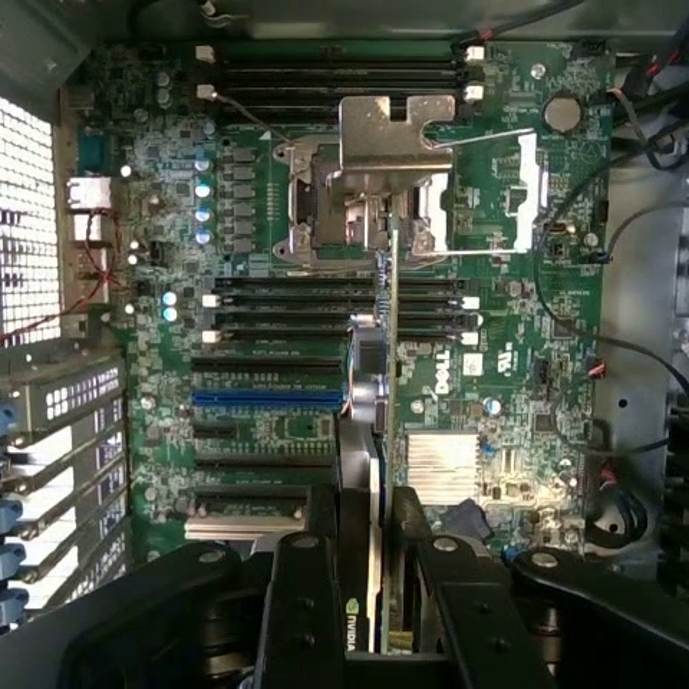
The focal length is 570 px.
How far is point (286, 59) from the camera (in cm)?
31.8
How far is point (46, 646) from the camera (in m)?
0.076
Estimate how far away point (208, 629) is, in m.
0.097
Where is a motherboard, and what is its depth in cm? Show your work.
Position in the image: (241, 302)
Edge pixels: (119, 302), (600, 294)
Apparent size = sqrt((600 - 119)**2 + (302 - 294)**2) = 481 px
Physical size ~ 28.4 cm
Depth = focal length * physical size / apparent size = 570 * 28.4 / 481 = 33.7 cm
